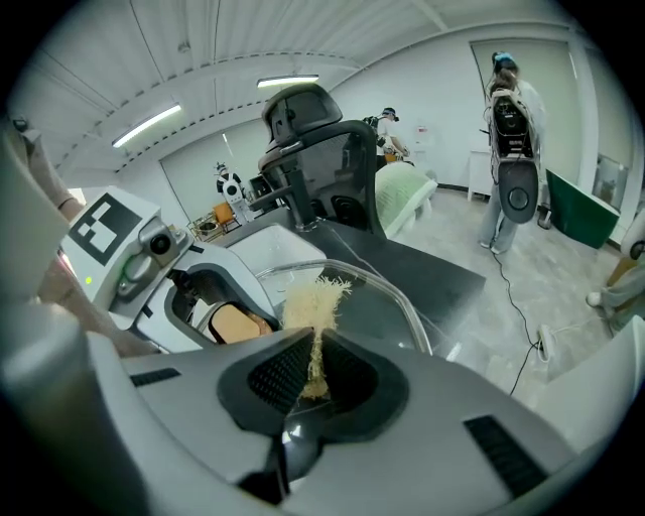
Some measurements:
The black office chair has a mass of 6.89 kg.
So how far is the spot at (257, 143) from the spot at (212, 131) in inches? 45.3 inches
the depth at the spot at (380, 289) in inches? 6.9 inches
At what distance from the camera does the spot near (312, 301) appear in inches? 5.0 inches
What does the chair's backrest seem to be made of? Black mesh
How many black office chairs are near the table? One
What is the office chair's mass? 6.89 kg
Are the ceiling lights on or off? On
